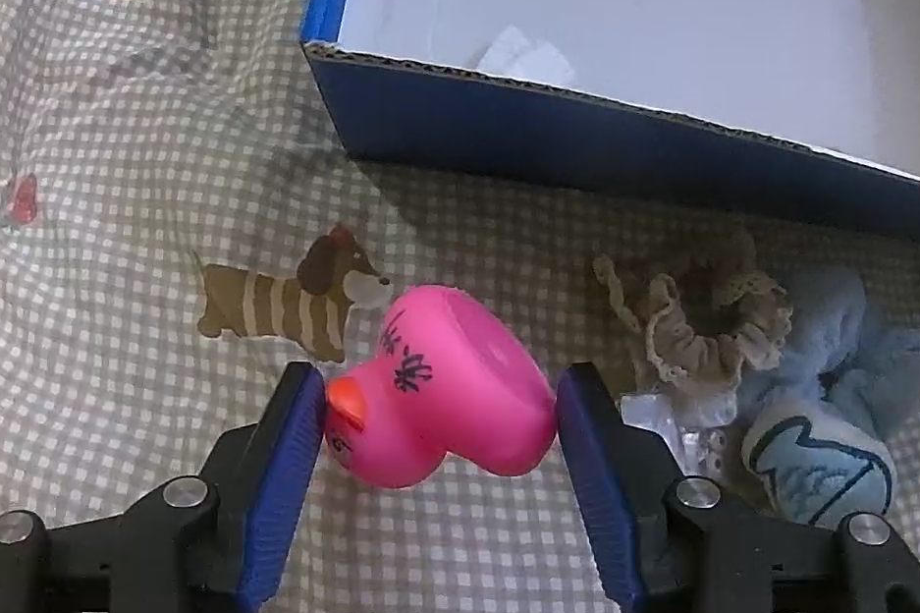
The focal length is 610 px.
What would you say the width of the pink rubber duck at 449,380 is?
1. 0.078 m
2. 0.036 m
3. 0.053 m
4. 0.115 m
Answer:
2. 0.036 m
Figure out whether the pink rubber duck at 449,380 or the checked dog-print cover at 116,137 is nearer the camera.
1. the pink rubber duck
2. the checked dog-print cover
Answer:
1. the pink rubber duck
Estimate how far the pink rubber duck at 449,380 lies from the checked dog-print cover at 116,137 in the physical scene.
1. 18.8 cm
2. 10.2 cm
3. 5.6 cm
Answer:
1. 18.8 cm
